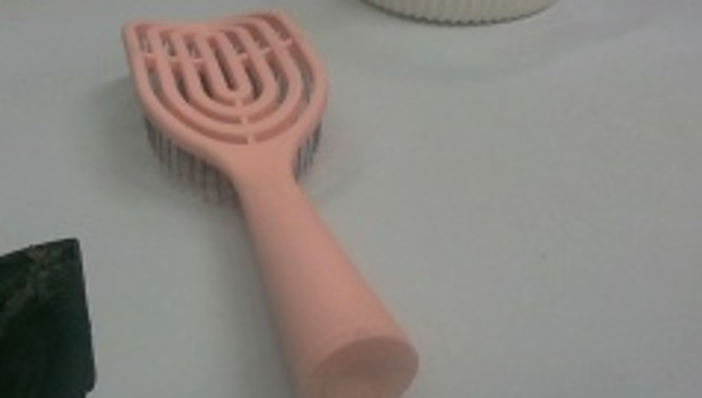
- So how far away from us is the surface at 163,349 in this picture? (Unit: cm) A rough figure will do. Write numbers in words.
- Nineteen centimetres
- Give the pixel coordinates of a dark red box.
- Not in view
- What depth does the camera see the hairbrush at pixel 266,199 at? (Unit: cm) A rough figure will do. Write numbers in words.
- Twenty-one centimetres
